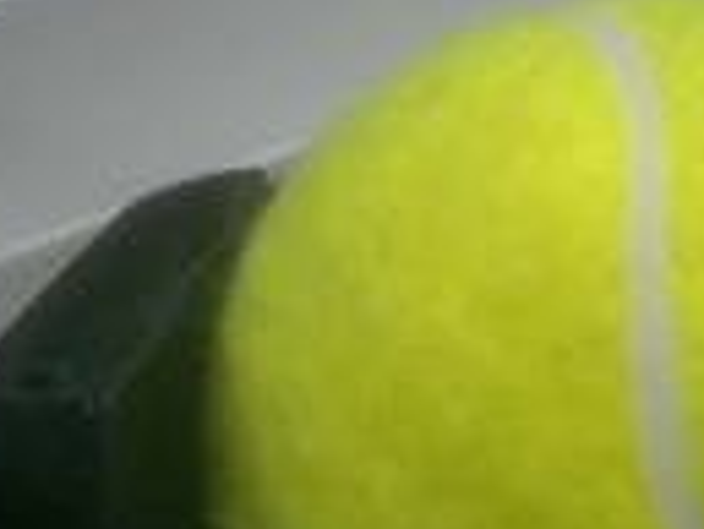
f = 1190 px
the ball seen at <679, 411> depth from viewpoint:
0.057 metres
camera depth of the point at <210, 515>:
0.080 metres
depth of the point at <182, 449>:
0.078 metres
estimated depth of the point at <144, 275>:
0.080 metres
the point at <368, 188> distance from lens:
0.072 metres
